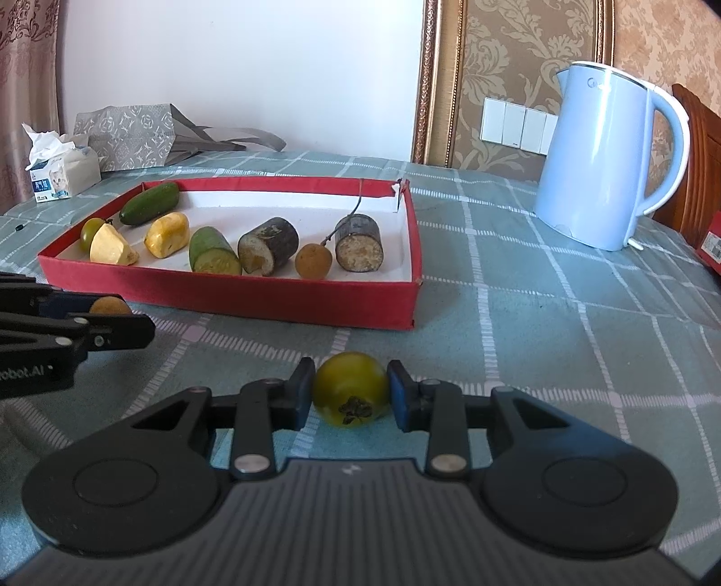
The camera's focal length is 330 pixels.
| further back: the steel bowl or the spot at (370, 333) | Not in the image. |
| red tray in view | True. |
| camera distance the light blue kettle at (604, 158) minus the spot at (188, 547) | 266 millimetres. |
| the green tomato at (351, 389) camera depth | 116 millimetres. |
